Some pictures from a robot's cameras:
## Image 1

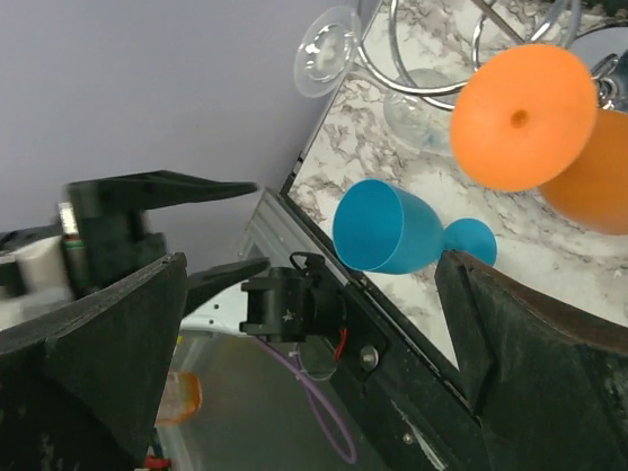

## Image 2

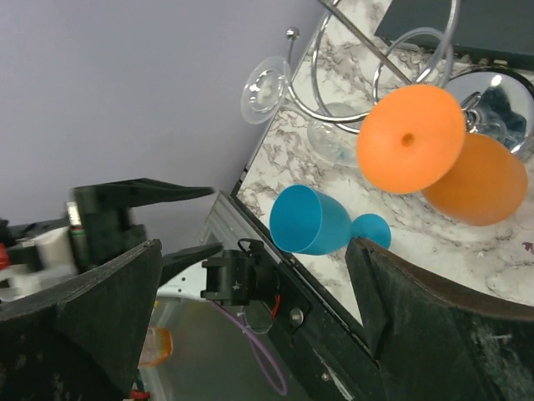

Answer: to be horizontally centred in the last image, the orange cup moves left.
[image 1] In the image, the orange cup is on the right.
